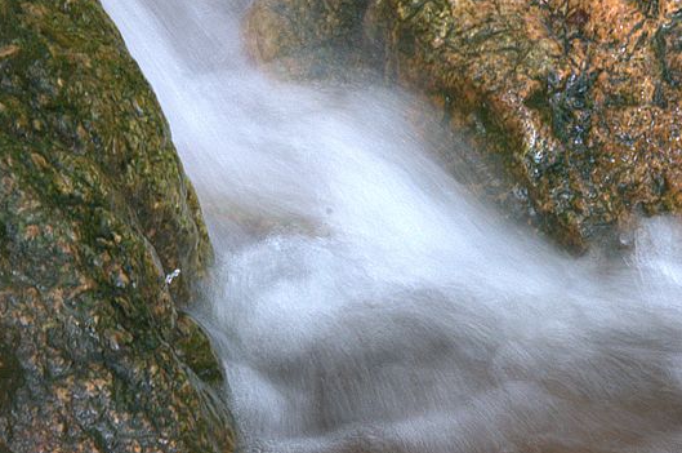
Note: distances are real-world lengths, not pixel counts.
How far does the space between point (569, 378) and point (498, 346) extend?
0.98 ft

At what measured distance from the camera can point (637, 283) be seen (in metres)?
4.52

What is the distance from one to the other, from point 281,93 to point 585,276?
1.67 m

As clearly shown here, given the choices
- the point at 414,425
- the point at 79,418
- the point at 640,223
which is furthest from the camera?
the point at 640,223

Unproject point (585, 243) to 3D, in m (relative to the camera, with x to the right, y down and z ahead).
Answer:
(0.93, 0.06, 4.65)

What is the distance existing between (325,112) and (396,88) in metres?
0.36

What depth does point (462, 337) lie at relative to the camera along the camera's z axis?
4.31 metres

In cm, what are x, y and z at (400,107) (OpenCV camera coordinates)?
(24, -48, 505)

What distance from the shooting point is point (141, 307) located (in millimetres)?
3383

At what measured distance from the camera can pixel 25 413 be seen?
313 cm

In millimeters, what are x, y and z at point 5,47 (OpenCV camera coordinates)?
(-941, -507, 3574)

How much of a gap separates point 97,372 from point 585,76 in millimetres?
2379

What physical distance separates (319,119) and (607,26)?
1.29 metres

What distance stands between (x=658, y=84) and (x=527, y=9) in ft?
1.96

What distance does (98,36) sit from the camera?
389 centimetres

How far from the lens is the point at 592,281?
15.0 ft

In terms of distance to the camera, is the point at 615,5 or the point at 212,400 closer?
the point at 212,400

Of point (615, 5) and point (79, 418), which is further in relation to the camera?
point (615, 5)

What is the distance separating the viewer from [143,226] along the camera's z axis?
3.75 m

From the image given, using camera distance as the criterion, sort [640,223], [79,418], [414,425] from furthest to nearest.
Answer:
[640,223], [414,425], [79,418]

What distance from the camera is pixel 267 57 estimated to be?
5.61m

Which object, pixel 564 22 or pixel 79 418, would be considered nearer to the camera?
pixel 79 418

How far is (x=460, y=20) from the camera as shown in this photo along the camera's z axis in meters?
4.88
